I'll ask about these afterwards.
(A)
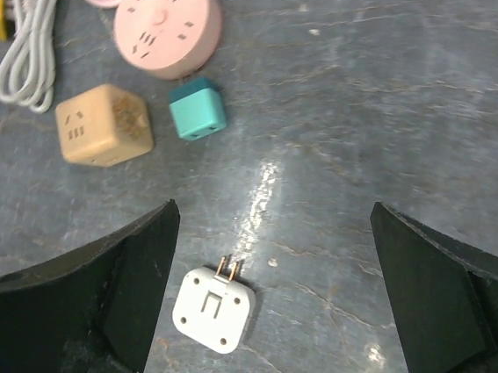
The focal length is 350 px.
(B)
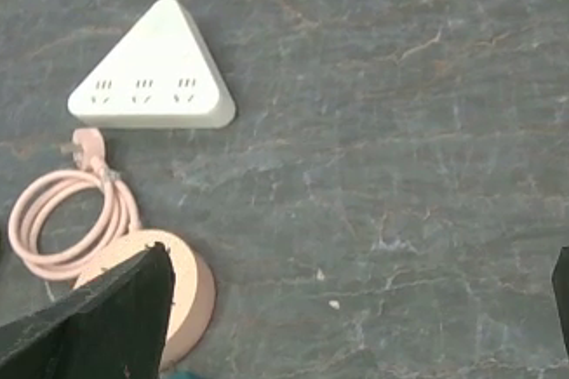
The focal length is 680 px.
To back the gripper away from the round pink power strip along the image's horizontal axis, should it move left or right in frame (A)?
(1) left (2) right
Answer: 2
